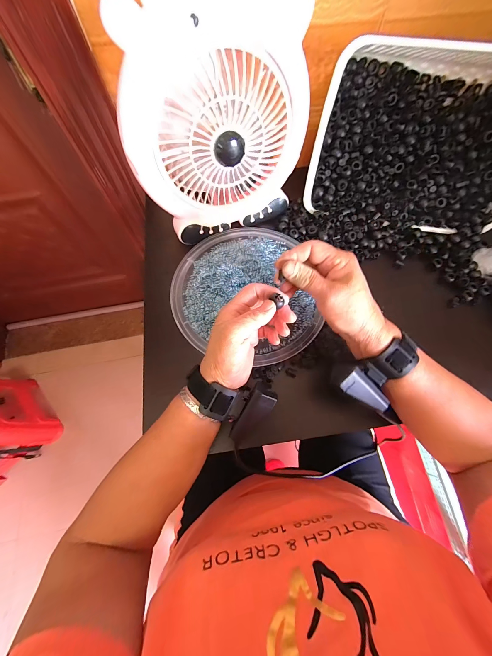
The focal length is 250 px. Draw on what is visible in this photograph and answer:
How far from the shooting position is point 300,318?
1.223ft

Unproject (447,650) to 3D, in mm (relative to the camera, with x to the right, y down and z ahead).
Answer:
(121, 195, 150)

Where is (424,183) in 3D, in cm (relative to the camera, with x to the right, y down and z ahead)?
(28.5, -23.2, 39.8)

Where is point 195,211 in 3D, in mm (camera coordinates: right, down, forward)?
(-78, -180, 384)

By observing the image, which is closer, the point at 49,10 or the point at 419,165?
the point at 49,10

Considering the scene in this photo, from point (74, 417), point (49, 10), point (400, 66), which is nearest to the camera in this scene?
point (49, 10)

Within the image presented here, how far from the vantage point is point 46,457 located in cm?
106.0

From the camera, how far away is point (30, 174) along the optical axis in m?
0.607

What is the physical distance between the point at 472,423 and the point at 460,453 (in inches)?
1.42

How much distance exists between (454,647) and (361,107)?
578mm

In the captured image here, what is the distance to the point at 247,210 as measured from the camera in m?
0.419

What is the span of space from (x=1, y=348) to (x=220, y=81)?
142.0 cm

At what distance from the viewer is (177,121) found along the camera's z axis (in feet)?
0.944

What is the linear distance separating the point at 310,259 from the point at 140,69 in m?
0.257

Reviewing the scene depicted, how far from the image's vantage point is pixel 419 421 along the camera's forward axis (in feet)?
0.941

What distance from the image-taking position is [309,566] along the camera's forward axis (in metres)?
0.203

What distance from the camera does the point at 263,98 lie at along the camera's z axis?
0.984 feet

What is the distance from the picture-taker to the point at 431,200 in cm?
40.6

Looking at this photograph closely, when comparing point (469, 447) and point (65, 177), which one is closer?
point (469, 447)

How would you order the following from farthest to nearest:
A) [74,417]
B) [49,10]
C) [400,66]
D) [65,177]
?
[74,417] > [65,177] > [400,66] > [49,10]

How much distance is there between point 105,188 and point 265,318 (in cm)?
45.1

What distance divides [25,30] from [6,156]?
0.395m
